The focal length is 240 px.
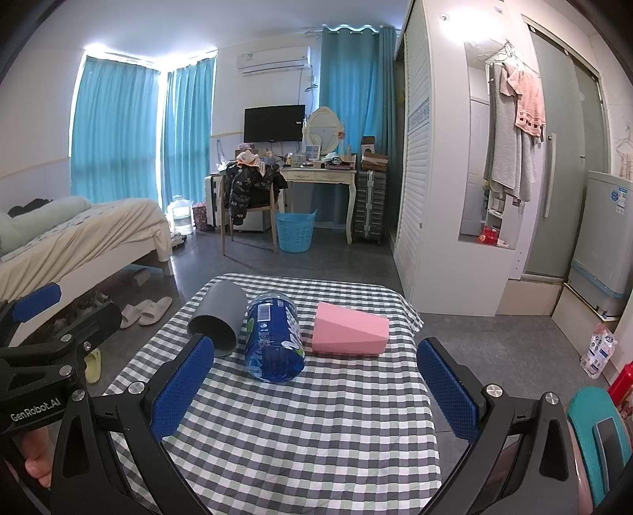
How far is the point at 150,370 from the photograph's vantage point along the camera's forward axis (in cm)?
25.6

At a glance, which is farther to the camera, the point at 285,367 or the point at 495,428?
the point at 285,367

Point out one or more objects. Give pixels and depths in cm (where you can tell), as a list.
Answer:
- blue printed clear cup [274, 341]
- pink faceted cup [348, 329]: 29.7 cm
- checked table [316, 428]: 21.2 cm
- grey cup [219, 317]

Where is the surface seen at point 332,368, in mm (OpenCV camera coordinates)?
(21, 133, 294)

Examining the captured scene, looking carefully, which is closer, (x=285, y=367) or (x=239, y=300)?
(x=285, y=367)

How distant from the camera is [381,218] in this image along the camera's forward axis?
2248mm

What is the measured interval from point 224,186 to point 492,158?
6.018 feet

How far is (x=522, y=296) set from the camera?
112.4cm

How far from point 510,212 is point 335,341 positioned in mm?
1286

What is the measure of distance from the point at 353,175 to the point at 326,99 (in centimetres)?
104.4

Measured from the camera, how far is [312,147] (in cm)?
241.1

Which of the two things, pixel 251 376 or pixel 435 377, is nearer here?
pixel 435 377

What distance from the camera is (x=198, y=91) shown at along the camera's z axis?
8.269 feet

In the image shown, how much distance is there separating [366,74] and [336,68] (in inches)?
13.49

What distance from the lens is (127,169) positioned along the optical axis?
92.98 inches

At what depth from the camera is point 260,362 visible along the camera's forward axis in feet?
0.83

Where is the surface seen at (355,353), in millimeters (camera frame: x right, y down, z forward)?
(54, 120, 314)

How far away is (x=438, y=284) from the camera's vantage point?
1.20m
